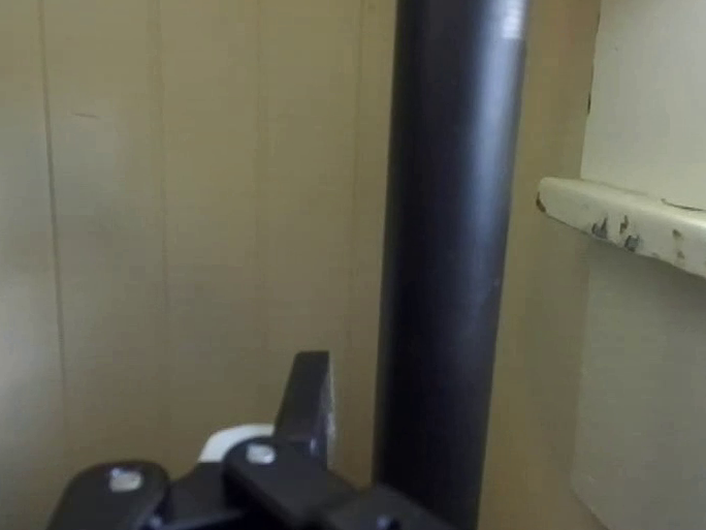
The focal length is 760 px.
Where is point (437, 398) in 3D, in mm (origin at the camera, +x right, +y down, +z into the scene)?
(22, 35, 196)

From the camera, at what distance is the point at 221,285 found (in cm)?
64.2

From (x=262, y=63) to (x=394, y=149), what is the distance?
1.456 feet

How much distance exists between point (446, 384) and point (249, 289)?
0.467m

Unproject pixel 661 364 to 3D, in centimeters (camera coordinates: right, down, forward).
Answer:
(12.8, 4.1, 30.6)

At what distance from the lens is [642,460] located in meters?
0.322

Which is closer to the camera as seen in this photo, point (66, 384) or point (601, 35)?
point (601, 35)

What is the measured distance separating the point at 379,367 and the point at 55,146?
46.3 centimetres

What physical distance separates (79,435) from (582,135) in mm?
486

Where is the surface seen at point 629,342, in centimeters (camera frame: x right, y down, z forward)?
(12.3, 3.5, 33.1)

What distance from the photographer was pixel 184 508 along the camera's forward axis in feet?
0.367

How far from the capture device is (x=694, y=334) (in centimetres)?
28.5

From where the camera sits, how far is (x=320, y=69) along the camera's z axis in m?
0.612

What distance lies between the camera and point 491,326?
0.641 feet

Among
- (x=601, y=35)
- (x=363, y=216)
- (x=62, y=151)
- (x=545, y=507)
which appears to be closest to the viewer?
(x=601, y=35)

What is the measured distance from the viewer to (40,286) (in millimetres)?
612

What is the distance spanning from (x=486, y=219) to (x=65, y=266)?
50.1 centimetres

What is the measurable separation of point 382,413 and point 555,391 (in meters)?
0.243

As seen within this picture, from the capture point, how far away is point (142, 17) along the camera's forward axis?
0.577m

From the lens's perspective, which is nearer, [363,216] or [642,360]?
[642,360]

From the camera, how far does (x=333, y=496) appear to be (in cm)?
9.9

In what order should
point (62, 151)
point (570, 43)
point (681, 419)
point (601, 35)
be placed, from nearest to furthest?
point (681, 419)
point (601, 35)
point (570, 43)
point (62, 151)

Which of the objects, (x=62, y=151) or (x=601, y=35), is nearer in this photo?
(x=601, y=35)
